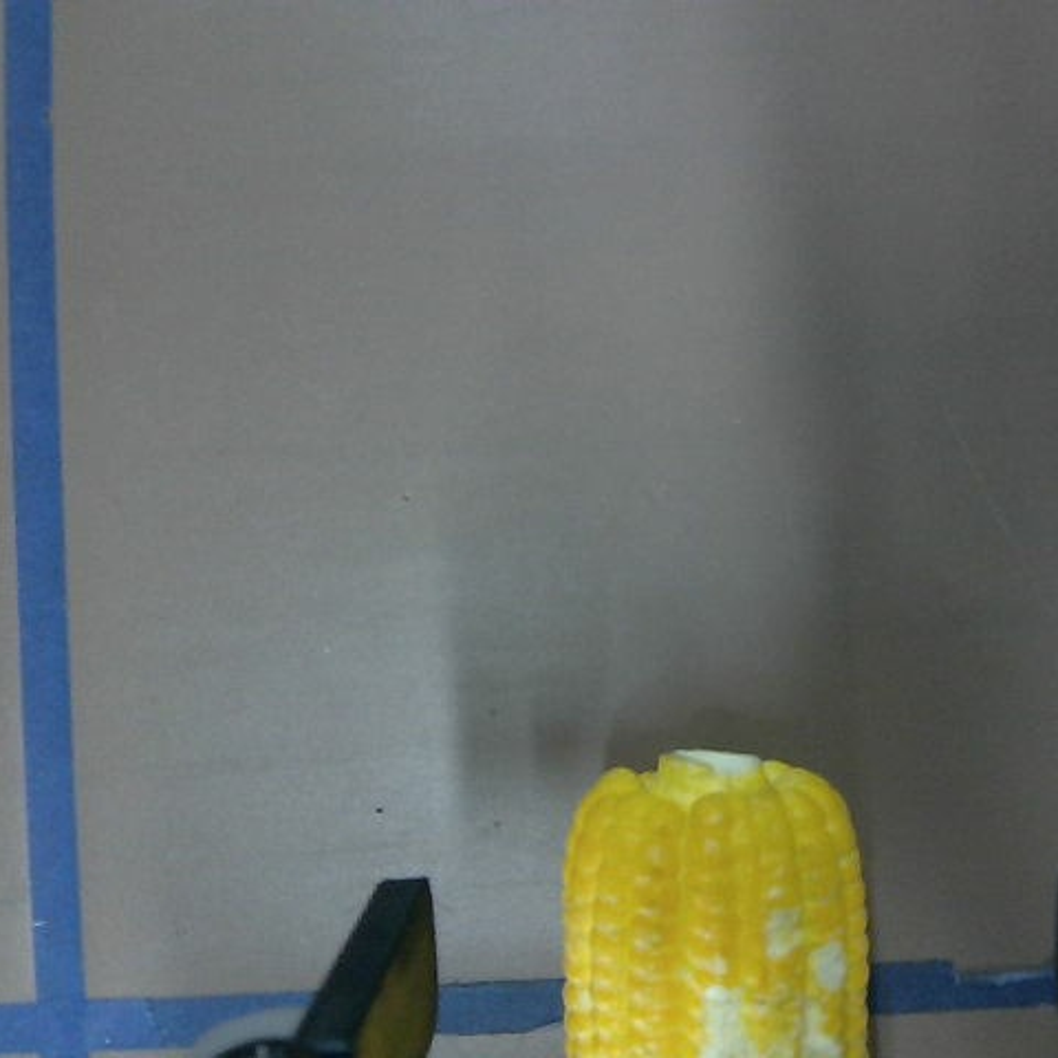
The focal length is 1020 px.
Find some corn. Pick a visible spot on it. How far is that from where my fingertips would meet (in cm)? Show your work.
Where the fingertips would meet: pixel (737, 899), depth ≈ 16.0 cm
Corn: pixel (713, 876), depth ≈ 15.5 cm
Forward = object depth − fingertip depth = 15.5 − 16.0 = -0.5 cm
Right of the fingertips ≈ -0.4 cm
Down from the fingertips ≈ -0.5 cm
Distance = √(forward² + right² + down²) = √((-0.5)² + (-0.4)² + (-0.5)²) = 0.8 cm
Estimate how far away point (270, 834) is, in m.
0.202
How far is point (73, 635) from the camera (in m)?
0.204
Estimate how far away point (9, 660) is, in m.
0.204
